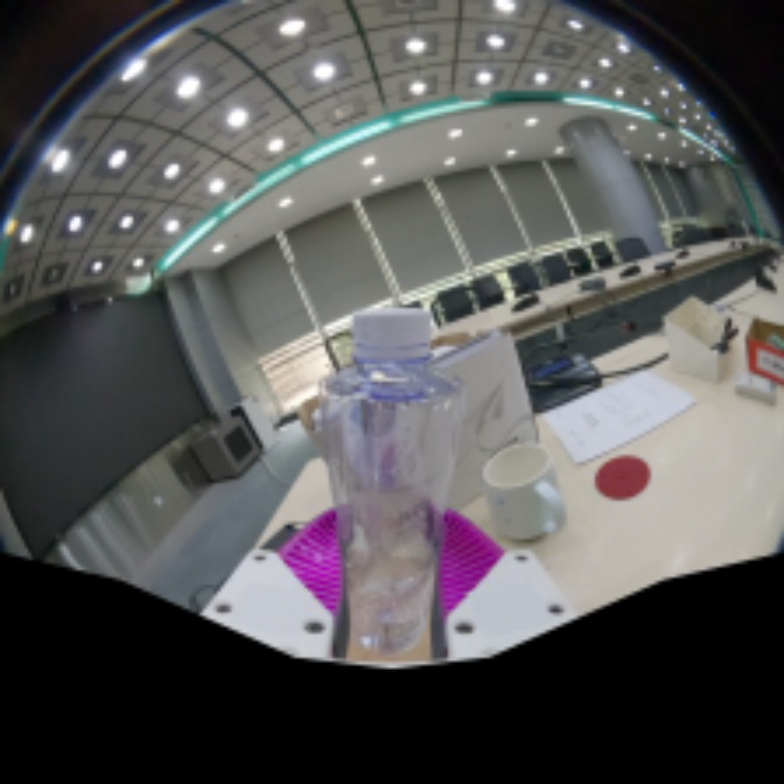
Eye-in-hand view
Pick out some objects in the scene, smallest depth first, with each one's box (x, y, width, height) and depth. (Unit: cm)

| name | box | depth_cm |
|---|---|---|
| red round coaster | [595, 458, 56, 42] | 32.1 |
| white mug | [483, 444, 84, 95] | 37.0 |
| white paper sheet | [546, 371, 150, 95] | 45.4 |
| black office chair | [616, 238, 35, 24] | 244.5 |
| black office chair | [592, 242, 24, 28] | 451.4 |
| black office chair | [567, 248, 28, 28] | 461.0 |
| black office chair | [542, 252, 28, 35] | 462.1 |
| black office chair | [508, 262, 34, 36] | 463.4 |
| black office chair | [438, 287, 38, 35] | 472.6 |
| black office chair | [472, 273, 32, 39] | 481.1 |

